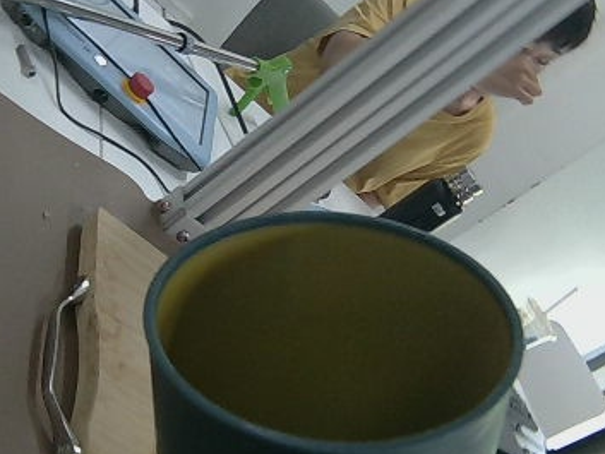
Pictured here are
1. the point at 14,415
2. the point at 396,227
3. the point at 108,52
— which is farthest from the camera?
the point at 108,52

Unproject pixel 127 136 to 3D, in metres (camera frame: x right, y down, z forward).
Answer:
(-0.184, -0.096, 0.827)

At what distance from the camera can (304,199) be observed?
2.016 ft

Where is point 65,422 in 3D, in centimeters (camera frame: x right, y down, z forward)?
(-12.1, 10.0, 40.3)

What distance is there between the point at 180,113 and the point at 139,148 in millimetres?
86

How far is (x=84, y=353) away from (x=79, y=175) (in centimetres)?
12.8

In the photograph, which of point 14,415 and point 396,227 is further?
point 14,415

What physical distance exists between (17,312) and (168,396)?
28.1 cm

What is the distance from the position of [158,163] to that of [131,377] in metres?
0.446

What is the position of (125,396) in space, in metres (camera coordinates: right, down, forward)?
(-0.098, 0.094, 0.438)

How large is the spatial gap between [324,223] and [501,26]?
1.247ft

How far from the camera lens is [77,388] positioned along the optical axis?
424mm

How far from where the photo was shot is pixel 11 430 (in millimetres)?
371

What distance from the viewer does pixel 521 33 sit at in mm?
540

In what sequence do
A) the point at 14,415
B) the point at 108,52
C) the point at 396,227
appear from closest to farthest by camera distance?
the point at 396,227
the point at 14,415
the point at 108,52

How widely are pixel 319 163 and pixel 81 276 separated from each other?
8.11 inches

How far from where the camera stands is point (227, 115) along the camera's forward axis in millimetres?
1057

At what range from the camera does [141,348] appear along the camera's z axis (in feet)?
1.542

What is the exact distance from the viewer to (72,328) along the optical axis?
1.456 feet

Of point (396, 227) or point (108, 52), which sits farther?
point (108, 52)

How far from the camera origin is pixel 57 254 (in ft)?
1.501

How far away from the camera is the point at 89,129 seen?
2.504ft
